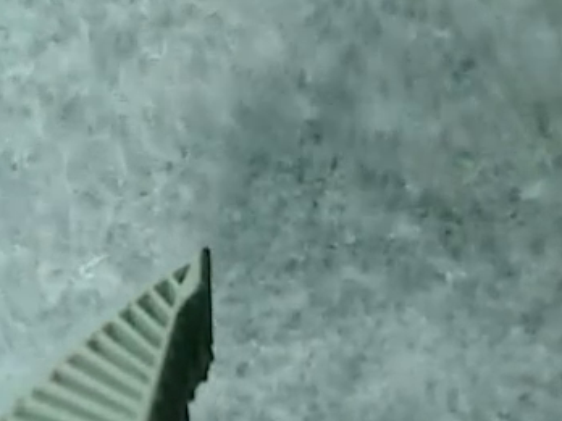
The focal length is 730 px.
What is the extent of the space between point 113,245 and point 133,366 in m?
0.042

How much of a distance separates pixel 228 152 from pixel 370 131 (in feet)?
0.082

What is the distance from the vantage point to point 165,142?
0.127 m

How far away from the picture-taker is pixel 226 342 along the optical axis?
0.463 feet

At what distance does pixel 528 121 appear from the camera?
12.6 centimetres

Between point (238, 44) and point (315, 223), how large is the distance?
0.035 metres

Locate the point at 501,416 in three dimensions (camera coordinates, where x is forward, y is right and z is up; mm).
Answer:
(148, 43, -40)

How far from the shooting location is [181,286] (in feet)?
0.356

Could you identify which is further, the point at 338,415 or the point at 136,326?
the point at 338,415

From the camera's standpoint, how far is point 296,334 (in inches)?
5.52

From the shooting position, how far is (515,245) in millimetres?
133

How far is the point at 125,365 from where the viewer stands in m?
0.096

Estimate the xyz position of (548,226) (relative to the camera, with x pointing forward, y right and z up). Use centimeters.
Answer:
(13.2, 4.8, -0.3)

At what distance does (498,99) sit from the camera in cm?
12.4

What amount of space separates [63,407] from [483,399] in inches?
3.42

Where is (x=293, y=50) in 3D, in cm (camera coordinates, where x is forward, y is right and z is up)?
(12.2, 0.2, 2.7)

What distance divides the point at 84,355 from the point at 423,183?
0.211 ft

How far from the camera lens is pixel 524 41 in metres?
0.121
